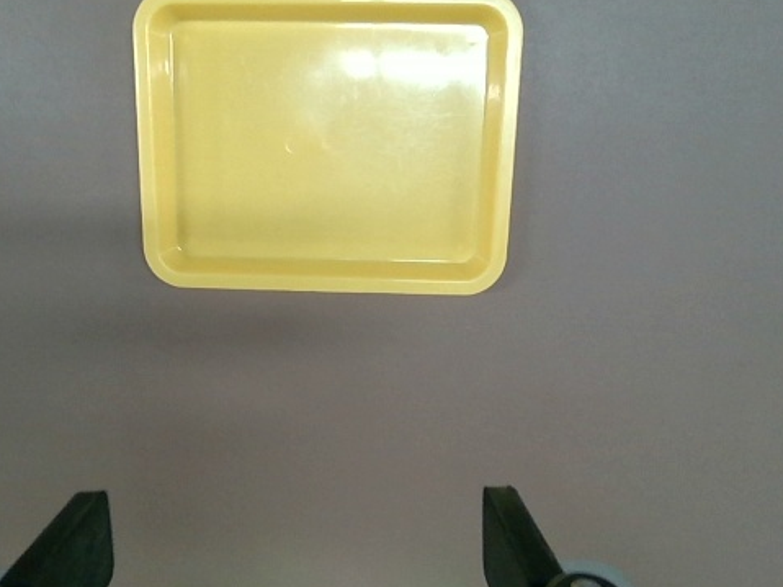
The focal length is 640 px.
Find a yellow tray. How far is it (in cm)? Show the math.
Location: (329, 128)
Endpoints: (139, 135), (513, 142)
Size in pixels = √((513 − 139)² + (142 − 135)²) = 374 px
Actual size ≈ 33.1 cm
Depth = focal length × actual size / size in pixels = 640 × 33.1 / 374 = 56.6 cm
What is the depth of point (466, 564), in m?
0.666
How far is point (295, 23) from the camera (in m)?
0.561
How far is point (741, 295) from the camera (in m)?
0.588
